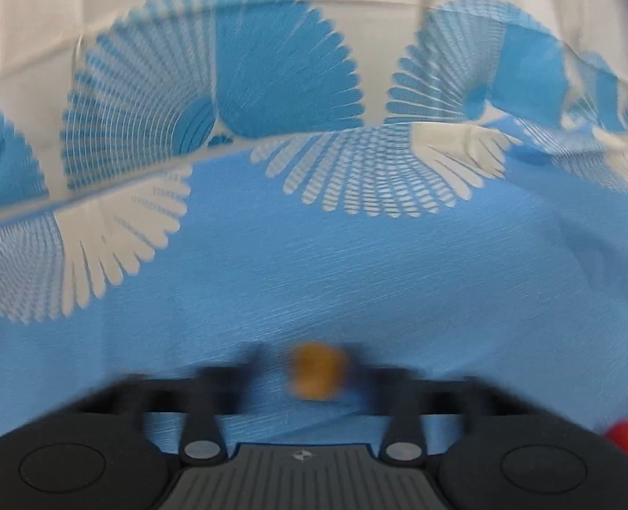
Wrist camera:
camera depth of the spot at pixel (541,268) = 197 mm
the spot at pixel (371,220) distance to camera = 235 mm
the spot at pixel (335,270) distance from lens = 206 mm
